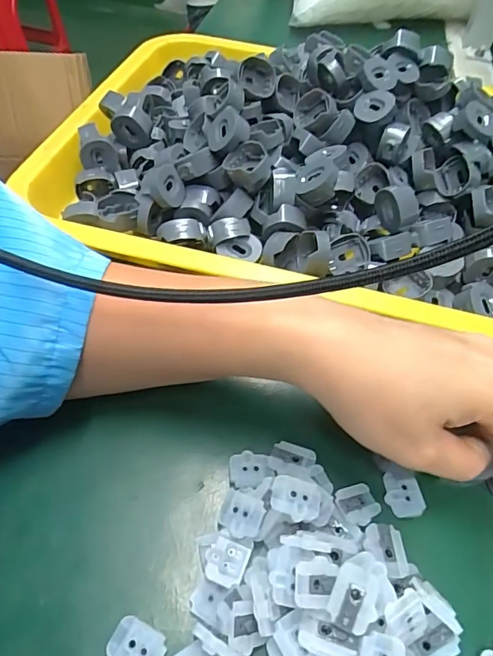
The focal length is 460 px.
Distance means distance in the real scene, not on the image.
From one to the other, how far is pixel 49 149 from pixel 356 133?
0.702 ft

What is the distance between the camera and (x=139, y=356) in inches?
8.16

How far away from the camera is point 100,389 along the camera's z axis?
0.741 feet

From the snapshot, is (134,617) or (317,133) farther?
(317,133)

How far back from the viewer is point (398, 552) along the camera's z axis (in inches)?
7.80

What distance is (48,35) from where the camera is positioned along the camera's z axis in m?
1.98

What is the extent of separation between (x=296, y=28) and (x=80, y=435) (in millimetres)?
533

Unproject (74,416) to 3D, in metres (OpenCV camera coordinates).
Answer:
(-0.088, 0.045, 0.236)

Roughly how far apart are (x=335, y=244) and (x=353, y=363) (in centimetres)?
11.6

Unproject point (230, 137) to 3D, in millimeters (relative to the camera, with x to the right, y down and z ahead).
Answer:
(-10, -117, 283)

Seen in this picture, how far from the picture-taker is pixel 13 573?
19.2 cm

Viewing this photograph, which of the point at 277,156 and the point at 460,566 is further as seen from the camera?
the point at 277,156

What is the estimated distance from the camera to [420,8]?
55.8 cm

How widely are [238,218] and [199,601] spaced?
0.20 m

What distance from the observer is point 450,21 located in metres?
0.59

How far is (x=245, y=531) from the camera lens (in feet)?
0.64

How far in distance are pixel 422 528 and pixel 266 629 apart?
0.09 m

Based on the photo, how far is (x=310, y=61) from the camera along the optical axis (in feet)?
1.08

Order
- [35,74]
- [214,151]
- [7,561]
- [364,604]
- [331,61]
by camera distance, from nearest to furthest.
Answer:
[364,604], [7,561], [214,151], [331,61], [35,74]

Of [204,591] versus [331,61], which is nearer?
[204,591]

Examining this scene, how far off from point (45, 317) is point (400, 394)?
0.486ft

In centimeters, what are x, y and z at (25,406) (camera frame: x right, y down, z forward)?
(-9.7, 3.4, 20.3)

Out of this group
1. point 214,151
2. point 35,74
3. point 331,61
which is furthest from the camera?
point 35,74
